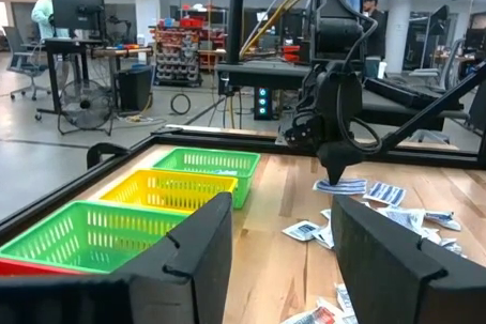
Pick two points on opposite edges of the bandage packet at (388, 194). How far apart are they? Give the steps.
Real span ≈ 5.3 cm
Edges: (370, 189), (402, 198)
Span in the image = sqrt((402 - 370)^2 + (198 - 189)^2) = 33 px
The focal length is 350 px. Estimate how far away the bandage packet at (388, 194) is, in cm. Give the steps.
Depth = focal length * real span / span in the image = 350 * 5.3 / 33 = 56.2 cm
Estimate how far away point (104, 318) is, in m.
0.036
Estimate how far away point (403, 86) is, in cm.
113.8
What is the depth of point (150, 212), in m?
0.387
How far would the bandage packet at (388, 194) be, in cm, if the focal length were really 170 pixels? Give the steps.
Depth = focal length * real span / span in the image = 170 * 5.3 / 33 = 27.3 cm
